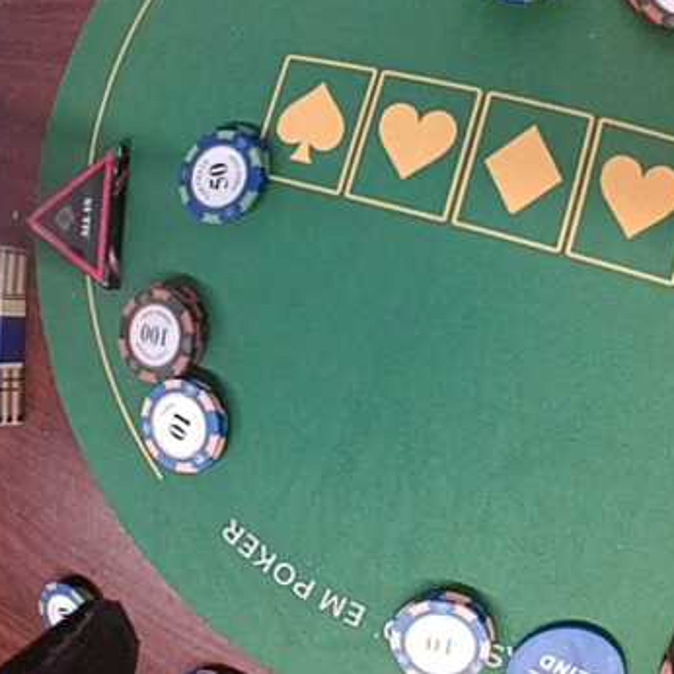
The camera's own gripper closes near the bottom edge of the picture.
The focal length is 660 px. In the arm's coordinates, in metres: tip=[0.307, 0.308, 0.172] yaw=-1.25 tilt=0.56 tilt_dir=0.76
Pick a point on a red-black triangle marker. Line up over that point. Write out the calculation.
Red-black triangle marker: pixel (78, 221)
Going straight down, the gripper lands at: (511, 477)
Gap right in the image ≈ -0.193 m
Gap up in the image ≈ 0.111 m
Image right, in the arm's axes = (cos(yaw), sin(yaw)) = (cos(-1.25), sin(-1.25)) = (0.315, -0.949)
Image up, in the arm's axes = (-sin(yaw), cos(yaw)) = (0.949, 0.315)
Move = gap right × image right + gap up × image up = -0.193 × (0.315, -0.949) + 0.111 × (0.949, 0.315) = (0.045, 0.218) m
New position = tip + move = (0.307, 0.308) + (0.045, 0.218) = (0.352, 0.526) m
Distance to move = √(0.045² + 0.218²) = 0.223 m
Already lined up (within 0.02 m)? 0.223 ≥ 0.02, so no
